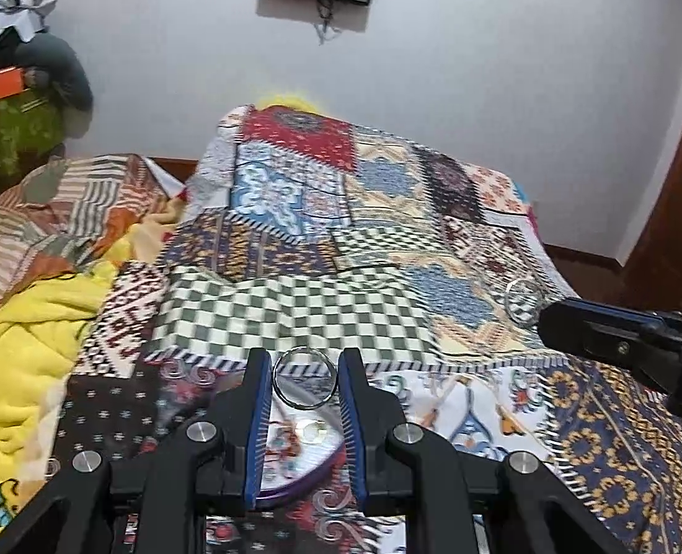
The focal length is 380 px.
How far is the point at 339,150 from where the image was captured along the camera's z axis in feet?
2.465

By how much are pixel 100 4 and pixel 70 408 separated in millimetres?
1570

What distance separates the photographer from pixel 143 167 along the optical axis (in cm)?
84.9

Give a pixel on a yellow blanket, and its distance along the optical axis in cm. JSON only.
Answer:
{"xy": [13, 385], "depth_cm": 25.7}

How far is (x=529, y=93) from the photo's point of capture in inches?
54.62

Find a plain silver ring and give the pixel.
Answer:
[304,378]

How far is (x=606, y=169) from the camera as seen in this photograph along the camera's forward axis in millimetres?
1626

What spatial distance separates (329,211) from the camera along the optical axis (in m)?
0.652

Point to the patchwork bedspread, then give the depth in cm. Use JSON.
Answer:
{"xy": [307, 306], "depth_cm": 36.8}

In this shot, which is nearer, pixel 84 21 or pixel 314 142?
pixel 314 142

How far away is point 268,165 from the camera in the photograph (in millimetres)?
621

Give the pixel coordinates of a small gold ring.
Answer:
(312, 431)

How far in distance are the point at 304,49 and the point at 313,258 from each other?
1.095m

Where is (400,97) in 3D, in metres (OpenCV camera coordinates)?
(0.248, -0.713, 1.396)

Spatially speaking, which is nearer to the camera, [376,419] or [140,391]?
[376,419]

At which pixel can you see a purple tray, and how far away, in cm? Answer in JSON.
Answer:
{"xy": [301, 483], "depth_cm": 21.9}

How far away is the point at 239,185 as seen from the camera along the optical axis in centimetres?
57.1

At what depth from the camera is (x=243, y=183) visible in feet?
1.880

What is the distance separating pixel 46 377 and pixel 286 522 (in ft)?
0.902

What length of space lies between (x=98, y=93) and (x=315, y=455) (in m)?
1.644

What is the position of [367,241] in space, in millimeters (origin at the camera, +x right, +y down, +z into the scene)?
(40, -54, 581)

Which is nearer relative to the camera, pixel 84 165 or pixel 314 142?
pixel 314 142
